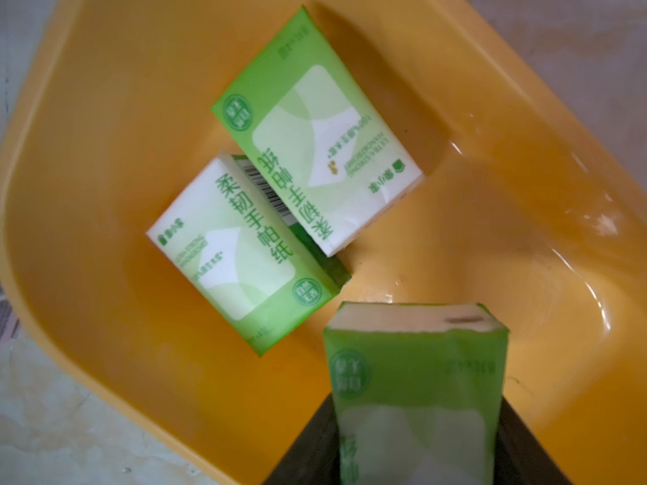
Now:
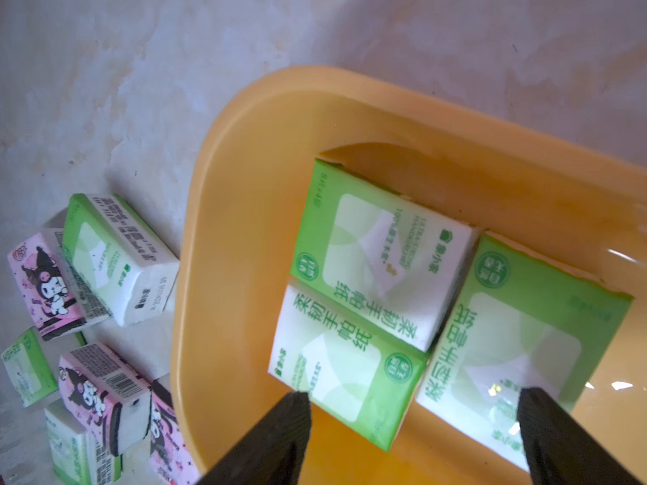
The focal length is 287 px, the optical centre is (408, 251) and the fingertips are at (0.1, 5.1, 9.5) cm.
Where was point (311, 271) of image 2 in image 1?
[241, 121]
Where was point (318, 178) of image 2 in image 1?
[296, 29]
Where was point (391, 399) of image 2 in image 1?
[287, 315]
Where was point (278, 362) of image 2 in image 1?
[166, 230]
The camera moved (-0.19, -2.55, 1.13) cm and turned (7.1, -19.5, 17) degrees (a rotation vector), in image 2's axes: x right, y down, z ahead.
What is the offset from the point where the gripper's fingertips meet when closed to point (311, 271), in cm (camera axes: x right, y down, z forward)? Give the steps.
Match in image 1: (241, 121)
Lens distortion: small, but non-square pixels can throw off triangulation
Depth by eye ≈ 12.9 cm
Right of the camera = (x - centre x) · depth / focal length = (311 - 408) · 12.9 / 287 = -4.4 cm
Down from the camera = (y - centre y) · depth / focal length = (271 - 251) · 12.9 / 287 = 0.9 cm
Offset = (right, down, depth) - fingertips = (-4.4, 0.9, 12.9) - (0.1, 5.1, 9.5) = (-4.5, -4.2, 3.4) cm
Between the fingers? no
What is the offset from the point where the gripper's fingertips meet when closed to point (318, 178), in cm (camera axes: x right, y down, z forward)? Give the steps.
Match in image 1: (296, 29)
Lens distortion: small, but non-square pixels can throw off triangulation
Depth by eye ≈ 12.0 cm
Right of the camera ≈ -3.8 cm
Down from the camera ≈ -2.8 cm
Offset = (right, down, depth) - fingertips = (-3.8, -2.8, 12.0) - (0.1, 5.1, 9.5) = (-3.9, -7.9, 2.5) cm
Between the fingers? no
